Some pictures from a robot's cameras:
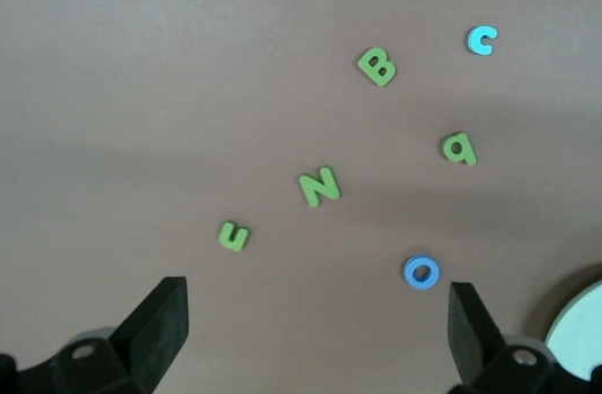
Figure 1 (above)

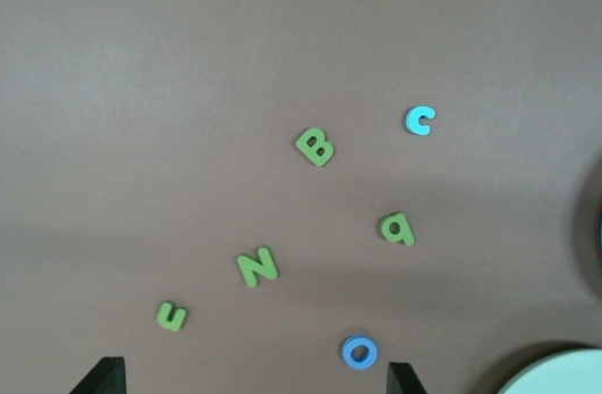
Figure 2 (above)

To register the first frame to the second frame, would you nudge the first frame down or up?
Down
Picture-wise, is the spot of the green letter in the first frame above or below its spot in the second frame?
Above
